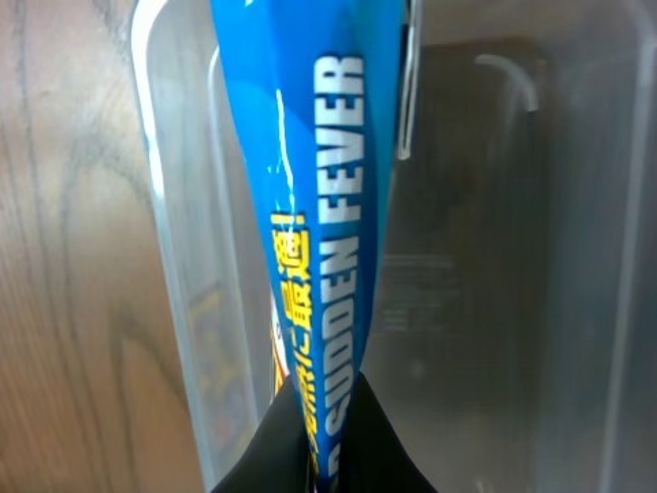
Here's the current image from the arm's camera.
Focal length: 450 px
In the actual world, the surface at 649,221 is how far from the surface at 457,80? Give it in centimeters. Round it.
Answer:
10 cm
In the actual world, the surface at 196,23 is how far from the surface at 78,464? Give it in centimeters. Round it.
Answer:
27 cm
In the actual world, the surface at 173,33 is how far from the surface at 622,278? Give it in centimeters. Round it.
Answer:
23 cm
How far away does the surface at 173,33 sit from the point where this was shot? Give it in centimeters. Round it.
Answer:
20 cm
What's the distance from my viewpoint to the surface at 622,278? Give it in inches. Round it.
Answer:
8 in
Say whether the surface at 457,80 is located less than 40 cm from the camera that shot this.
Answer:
yes
